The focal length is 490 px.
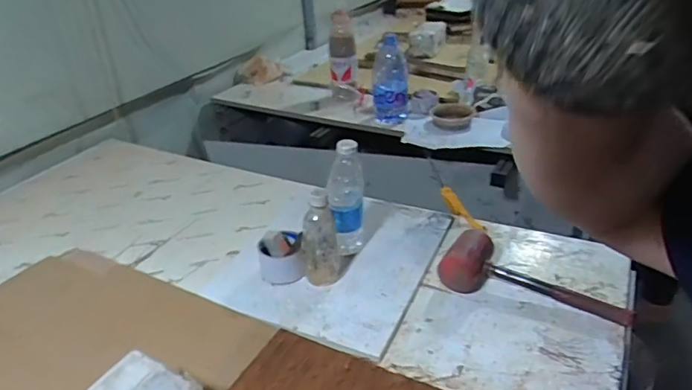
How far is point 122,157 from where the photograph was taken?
4.140 ft

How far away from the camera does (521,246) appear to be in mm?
864

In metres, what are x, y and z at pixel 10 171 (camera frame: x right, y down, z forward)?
(-0.822, -0.057, 1.194)

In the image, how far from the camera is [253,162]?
1601 millimetres

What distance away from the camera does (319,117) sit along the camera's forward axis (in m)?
1.498

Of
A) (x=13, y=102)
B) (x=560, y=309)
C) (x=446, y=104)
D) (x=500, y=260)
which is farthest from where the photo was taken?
(x=446, y=104)

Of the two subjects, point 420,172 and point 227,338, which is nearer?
point 227,338

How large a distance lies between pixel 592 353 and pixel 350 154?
17.62 inches

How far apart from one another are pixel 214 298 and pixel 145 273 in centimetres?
16.8

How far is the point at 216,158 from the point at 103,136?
1.148 feet

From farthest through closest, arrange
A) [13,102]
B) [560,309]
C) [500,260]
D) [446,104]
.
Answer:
[446,104]
[13,102]
[500,260]
[560,309]

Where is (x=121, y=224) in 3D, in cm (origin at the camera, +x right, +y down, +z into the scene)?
(-46.9, 6.1, 102.0)

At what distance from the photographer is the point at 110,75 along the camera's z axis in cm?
131.7

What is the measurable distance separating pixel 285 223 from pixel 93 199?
455mm

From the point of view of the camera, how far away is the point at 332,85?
1.555 metres

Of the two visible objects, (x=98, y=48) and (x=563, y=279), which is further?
(x=98, y=48)

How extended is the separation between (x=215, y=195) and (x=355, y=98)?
621mm

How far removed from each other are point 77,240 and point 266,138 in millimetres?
780

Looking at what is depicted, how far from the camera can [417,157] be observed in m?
1.387

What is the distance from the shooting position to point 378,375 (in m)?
0.571

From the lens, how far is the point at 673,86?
0.192 metres

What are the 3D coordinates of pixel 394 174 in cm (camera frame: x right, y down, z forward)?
(14.8, -6.2, 148.4)

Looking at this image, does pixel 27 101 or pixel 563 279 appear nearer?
pixel 563 279
